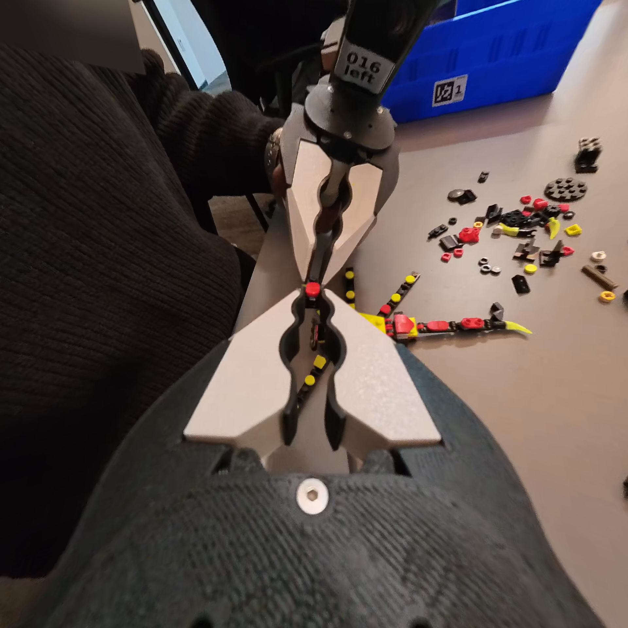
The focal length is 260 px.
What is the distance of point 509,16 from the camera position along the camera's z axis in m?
0.292

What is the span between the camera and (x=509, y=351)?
19.6 cm

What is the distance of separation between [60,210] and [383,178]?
210mm

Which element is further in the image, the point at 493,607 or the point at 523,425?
the point at 523,425

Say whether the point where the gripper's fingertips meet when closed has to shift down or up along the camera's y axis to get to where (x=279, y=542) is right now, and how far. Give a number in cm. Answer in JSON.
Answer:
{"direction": "down", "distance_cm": 5.3}

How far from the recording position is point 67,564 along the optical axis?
45 millimetres

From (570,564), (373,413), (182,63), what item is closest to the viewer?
(373,413)

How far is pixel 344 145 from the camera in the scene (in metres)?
0.196

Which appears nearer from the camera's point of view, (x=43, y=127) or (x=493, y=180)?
(x=43, y=127)

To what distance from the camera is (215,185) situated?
0.339 meters

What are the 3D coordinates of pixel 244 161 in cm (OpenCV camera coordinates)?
(-8.1, -17.8, 30.7)

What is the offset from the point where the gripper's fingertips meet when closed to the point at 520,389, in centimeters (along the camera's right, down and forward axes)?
(14.2, 6.6, 2.8)

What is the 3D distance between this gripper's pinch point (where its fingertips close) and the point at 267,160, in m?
0.206

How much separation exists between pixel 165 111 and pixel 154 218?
188 mm

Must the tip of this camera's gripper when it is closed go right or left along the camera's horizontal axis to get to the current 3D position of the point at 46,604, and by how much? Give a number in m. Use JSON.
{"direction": "left", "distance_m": 0.041}

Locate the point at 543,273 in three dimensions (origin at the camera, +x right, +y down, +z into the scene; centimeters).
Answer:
(19.3, -3.4, 22.1)

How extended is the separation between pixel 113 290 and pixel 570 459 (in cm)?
30.8

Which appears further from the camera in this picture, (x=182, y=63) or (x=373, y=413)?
(x=182, y=63)

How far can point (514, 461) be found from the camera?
0.530 ft

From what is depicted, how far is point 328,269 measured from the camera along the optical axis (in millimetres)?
171

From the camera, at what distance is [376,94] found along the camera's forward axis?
0.669ft

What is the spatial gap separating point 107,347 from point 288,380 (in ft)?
0.538

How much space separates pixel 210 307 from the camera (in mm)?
236

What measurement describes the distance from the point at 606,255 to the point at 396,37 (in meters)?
0.230

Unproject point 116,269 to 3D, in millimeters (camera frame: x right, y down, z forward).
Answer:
(-139, -31, 185)

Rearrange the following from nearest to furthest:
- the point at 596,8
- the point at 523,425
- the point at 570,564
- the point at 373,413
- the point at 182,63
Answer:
1. the point at 373,413
2. the point at 570,564
3. the point at 523,425
4. the point at 596,8
5. the point at 182,63

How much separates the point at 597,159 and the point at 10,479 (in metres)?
0.545
